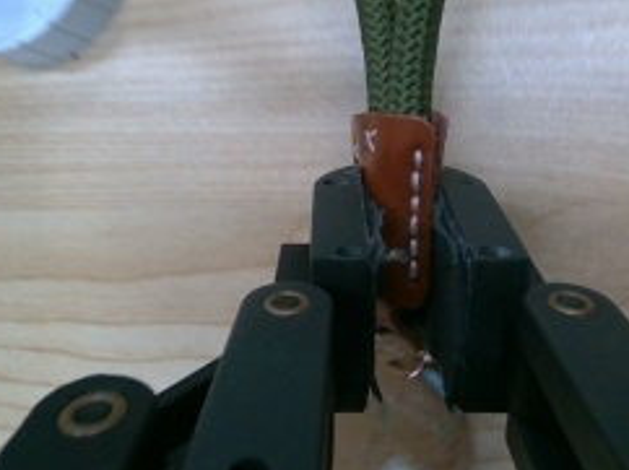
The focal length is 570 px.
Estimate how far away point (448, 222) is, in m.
0.088
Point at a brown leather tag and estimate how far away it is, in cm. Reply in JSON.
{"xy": [398, 138], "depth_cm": 9.0}
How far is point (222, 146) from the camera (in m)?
0.141
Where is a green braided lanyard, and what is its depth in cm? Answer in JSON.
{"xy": [398, 22], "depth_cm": 8.9}
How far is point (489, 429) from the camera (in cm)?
11.4
